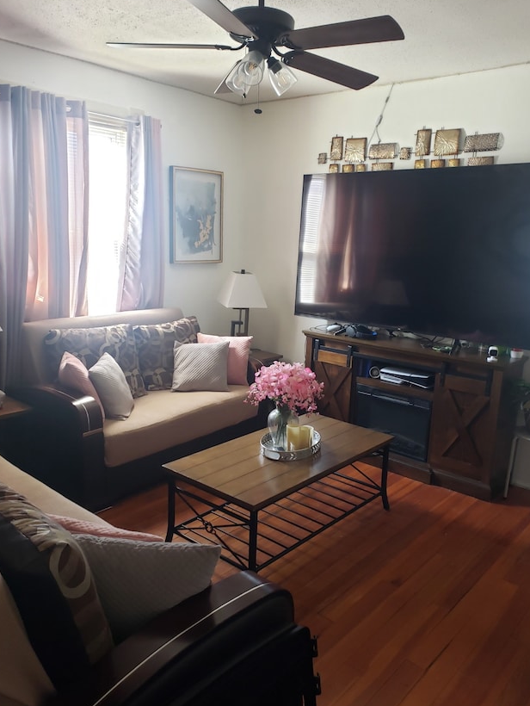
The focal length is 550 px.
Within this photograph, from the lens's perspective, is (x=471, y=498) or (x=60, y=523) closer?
(x=60, y=523)

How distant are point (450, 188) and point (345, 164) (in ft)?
3.19

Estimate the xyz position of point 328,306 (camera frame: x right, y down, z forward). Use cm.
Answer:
(46, -33, 400)

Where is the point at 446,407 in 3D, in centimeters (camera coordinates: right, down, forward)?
(111, 33, 337)

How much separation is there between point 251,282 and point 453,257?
1.54 metres

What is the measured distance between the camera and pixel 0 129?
314cm

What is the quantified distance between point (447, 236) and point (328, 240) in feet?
2.86

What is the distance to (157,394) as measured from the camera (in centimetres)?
358

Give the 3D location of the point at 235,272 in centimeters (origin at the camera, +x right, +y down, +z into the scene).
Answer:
(-23, -63, 435)

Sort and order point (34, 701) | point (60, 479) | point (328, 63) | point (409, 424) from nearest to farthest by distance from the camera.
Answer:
point (34, 701), point (328, 63), point (60, 479), point (409, 424)

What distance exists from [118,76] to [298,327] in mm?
2229

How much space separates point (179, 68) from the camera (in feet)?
11.7

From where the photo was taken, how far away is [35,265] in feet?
11.1

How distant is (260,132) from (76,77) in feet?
5.17

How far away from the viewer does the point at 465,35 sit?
2.79 m

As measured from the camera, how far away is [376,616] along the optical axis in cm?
227

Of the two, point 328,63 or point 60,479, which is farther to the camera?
point 60,479

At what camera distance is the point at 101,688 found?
1092 millimetres

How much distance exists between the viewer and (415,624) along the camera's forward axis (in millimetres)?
2219

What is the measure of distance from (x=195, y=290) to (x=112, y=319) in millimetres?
1024

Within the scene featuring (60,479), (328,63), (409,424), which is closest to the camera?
(328,63)

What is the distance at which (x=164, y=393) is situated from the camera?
360 centimetres

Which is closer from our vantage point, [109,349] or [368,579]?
[368,579]
